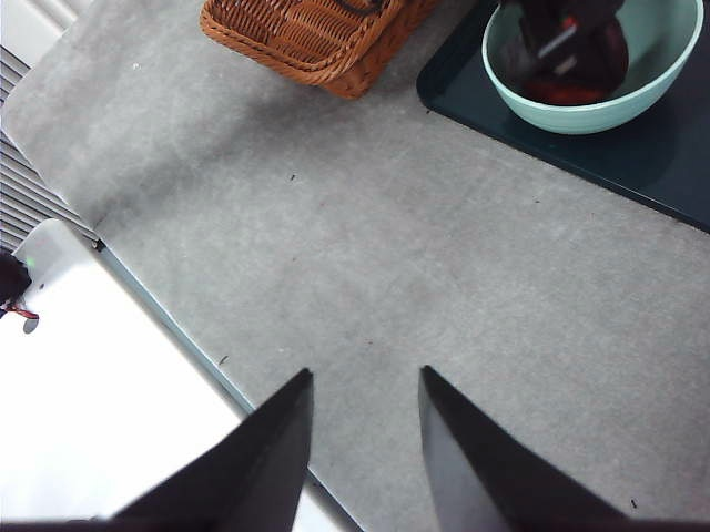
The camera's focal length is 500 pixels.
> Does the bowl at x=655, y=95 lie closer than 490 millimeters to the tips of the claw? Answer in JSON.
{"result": true}
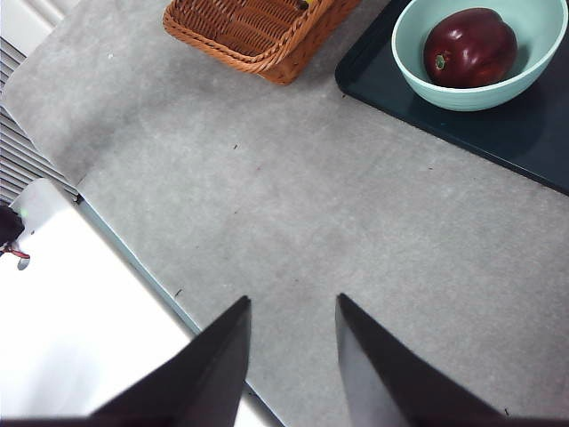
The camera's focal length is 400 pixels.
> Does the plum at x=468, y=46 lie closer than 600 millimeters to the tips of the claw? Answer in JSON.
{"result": true}
